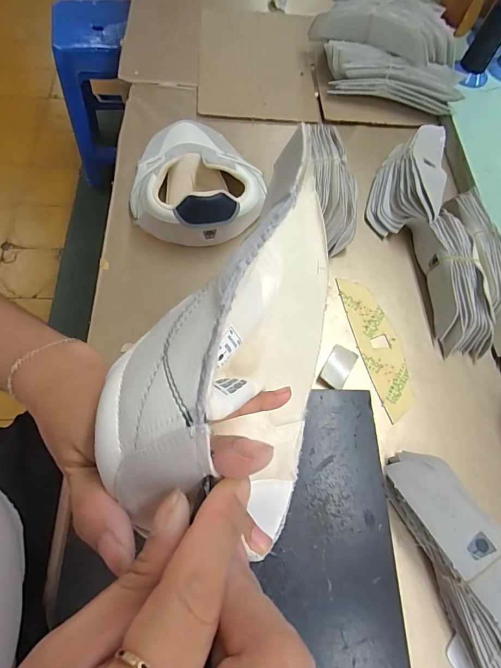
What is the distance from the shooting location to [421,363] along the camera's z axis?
0.463 metres

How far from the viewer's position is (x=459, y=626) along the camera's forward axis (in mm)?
347

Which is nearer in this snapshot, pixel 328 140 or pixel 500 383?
pixel 500 383

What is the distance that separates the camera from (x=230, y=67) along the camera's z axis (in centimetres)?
63.7

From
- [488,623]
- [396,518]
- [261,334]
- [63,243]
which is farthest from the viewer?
[63,243]

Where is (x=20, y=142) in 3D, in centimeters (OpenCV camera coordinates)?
(-92.3, -77.0, 150.1)

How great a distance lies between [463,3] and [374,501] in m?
0.828

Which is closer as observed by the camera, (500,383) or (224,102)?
(500,383)

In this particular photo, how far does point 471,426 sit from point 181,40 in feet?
2.531

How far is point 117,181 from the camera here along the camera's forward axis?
0.536 meters

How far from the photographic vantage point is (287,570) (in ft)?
1.120

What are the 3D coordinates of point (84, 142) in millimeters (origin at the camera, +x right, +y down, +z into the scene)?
(-575, -663, 1294)

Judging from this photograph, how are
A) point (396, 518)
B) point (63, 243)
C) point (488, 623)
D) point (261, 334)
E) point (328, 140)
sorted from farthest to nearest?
1. point (63, 243)
2. point (328, 140)
3. point (396, 518)
4. point (488, 623)
5. point (261, 334)

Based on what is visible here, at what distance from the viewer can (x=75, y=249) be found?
131.0 centimetres

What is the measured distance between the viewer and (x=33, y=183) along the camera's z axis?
56.14 inches

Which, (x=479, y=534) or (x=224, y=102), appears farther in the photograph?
(x=224, y=102)

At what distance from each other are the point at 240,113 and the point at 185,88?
108 mm

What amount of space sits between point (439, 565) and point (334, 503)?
107 mm

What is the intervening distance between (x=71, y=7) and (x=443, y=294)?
1.353 metres

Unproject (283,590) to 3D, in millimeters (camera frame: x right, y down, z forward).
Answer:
(30, 230, 335)

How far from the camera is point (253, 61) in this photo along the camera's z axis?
2.125 feet

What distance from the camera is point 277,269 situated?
0.865 ft

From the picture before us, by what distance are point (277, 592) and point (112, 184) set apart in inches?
21.06
